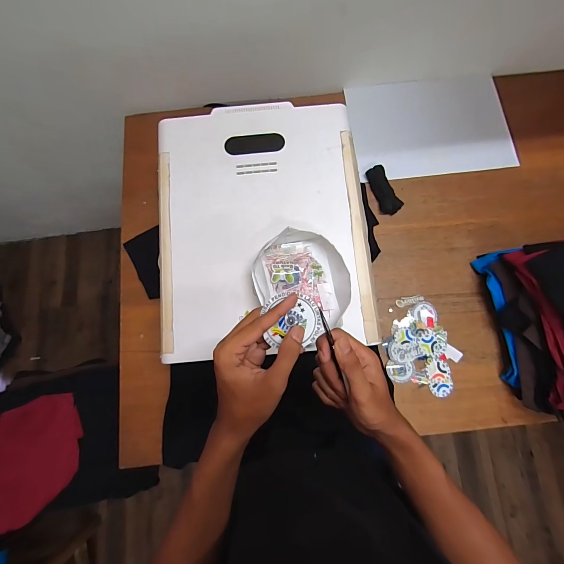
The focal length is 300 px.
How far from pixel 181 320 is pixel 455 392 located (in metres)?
0.615

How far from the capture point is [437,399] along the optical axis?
2.234ft

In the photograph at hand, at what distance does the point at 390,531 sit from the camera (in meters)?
0.359

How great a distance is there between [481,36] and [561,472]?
174.2cm

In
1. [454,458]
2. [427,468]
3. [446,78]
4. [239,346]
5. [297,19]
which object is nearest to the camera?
[239,346]

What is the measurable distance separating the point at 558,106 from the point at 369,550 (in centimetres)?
124.4

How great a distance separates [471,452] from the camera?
1.367 metres

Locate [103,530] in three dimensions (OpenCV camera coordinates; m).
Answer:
(-0.778, 1.082, 1.322)

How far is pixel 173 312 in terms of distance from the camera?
56.4 centimetres

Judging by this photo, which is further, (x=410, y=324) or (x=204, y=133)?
(x=410, y=324)

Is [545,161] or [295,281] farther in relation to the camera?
[545,161]

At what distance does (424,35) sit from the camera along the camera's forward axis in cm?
86.6

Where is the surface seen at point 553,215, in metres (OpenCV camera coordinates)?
(0.682, -0.166, 0.768)

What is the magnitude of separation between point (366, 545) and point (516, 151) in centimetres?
93.1

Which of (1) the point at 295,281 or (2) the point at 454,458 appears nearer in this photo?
(1) the point at 295,281

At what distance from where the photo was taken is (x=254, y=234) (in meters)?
0.598

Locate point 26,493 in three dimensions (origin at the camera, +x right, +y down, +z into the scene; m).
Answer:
(-0.661, 0.549, 0.786)

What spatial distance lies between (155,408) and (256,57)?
1206 mm

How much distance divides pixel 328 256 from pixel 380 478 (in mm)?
352

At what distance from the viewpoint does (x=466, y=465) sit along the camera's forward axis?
4.457 ft

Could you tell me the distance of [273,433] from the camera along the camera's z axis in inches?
22.34

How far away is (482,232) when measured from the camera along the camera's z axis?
0.763 m

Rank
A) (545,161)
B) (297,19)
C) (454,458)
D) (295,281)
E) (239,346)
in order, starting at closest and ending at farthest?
(239,346), (295,281), (545,161), (297,19), (454,458)
